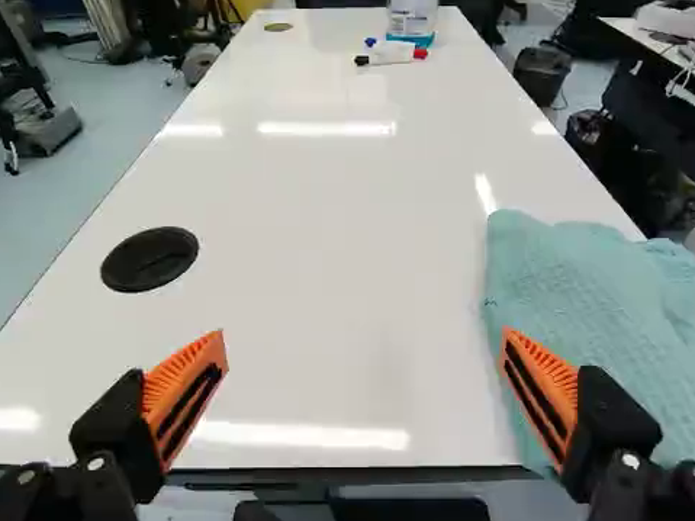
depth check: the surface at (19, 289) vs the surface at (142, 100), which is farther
The surface at (142, 100)

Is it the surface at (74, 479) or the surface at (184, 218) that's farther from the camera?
The surface at (184, 218)

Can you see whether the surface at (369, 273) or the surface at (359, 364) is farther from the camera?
The surface at (369, 273)

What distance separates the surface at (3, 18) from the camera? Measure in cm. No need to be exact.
About 184cm

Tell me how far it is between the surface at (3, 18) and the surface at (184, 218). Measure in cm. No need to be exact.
About 253cm

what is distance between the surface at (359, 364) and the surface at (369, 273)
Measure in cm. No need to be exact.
About 9cm

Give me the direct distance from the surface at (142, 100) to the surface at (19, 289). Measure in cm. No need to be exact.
About 156cm

